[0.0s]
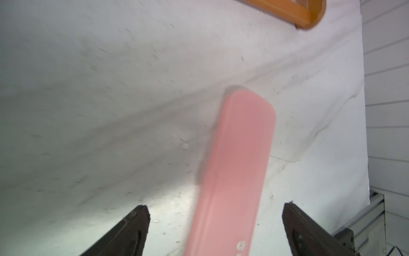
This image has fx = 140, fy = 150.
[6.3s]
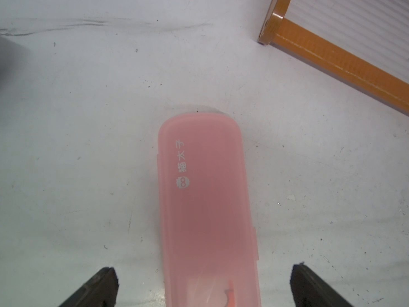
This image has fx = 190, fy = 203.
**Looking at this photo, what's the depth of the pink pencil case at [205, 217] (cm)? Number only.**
15.8

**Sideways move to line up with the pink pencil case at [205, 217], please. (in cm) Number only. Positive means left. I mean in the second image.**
-0.7

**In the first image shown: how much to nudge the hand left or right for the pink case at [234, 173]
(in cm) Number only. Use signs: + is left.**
-2.9

